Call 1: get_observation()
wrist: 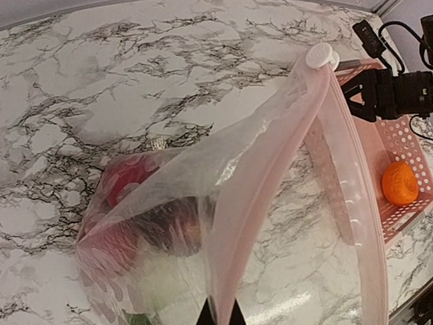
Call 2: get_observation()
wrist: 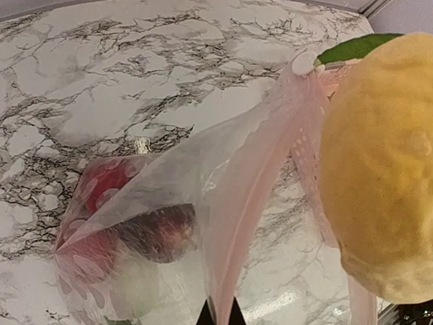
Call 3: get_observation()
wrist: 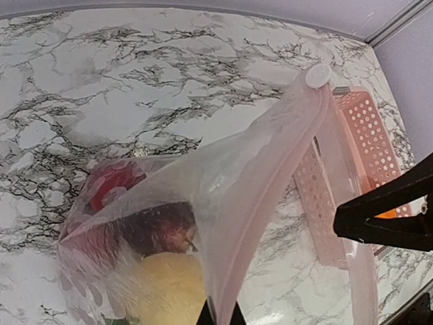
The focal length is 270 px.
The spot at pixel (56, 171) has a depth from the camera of 32 centimetres.
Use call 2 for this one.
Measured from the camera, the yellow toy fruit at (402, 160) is 4 centimetres away.
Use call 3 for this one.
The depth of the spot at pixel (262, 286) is 37 centimetres.
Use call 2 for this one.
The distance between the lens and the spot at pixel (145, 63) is 39 centimetres.
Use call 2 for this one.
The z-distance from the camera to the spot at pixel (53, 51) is 35 centimetres.
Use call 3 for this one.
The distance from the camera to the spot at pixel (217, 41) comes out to 47 centimetres.
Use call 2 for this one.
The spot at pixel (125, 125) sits 36 centimetres from the camera.
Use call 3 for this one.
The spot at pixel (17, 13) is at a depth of 36 centimetres.
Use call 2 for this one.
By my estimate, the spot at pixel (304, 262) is 39 centimetres from the camera.
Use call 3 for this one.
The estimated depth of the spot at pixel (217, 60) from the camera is 46 centimetres.
